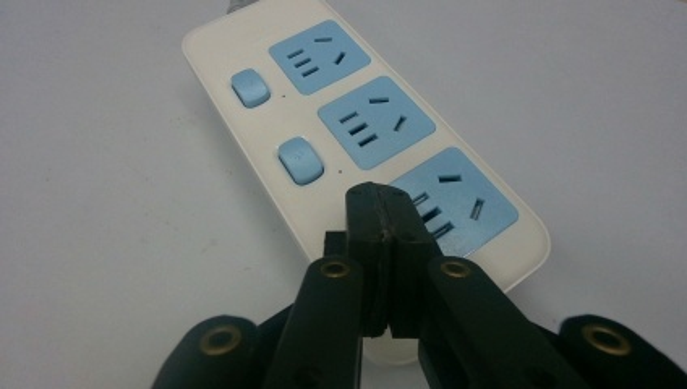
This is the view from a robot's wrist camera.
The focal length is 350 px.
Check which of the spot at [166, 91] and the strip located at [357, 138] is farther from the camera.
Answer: spot at [166, 91]
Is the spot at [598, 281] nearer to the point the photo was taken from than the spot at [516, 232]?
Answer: No
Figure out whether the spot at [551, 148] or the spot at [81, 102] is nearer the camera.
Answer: spot at [551, 148]
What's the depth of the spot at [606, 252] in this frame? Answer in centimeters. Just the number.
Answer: 13.7
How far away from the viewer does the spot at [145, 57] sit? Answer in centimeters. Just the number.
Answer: 19.7
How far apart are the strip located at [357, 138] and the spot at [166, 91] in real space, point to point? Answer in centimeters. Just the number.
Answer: 11.8
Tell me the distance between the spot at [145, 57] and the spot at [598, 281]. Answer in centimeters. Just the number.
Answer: 24.4
